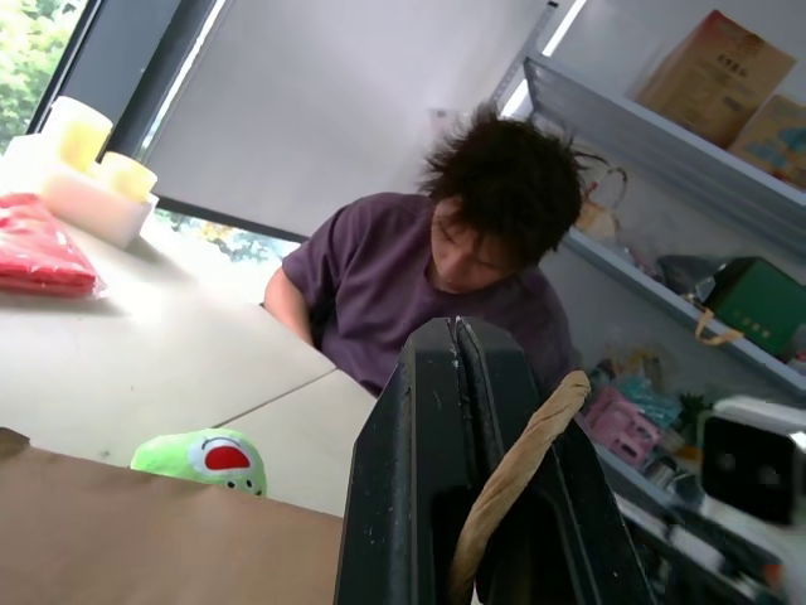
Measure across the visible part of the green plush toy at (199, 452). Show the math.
Real size ≈ 7.2 cm
Edges: (147, 442), (262, 466)
Apparent size = √((262 − 147)² + (466 − 442)²) = 117 px
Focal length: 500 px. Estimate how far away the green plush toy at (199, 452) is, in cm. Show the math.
Depth = focal length × real size ÷ apparent size = 500 × 7.2 ÷ 117 = 30.8 cm
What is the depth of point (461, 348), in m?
0.082
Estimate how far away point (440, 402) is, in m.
0.067
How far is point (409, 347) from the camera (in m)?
0.080
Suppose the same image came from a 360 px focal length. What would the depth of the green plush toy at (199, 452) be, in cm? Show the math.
Depth = focal length × real size ÷ apparent size = 360 × 7.2 ÷ 117 = 22.2 cm
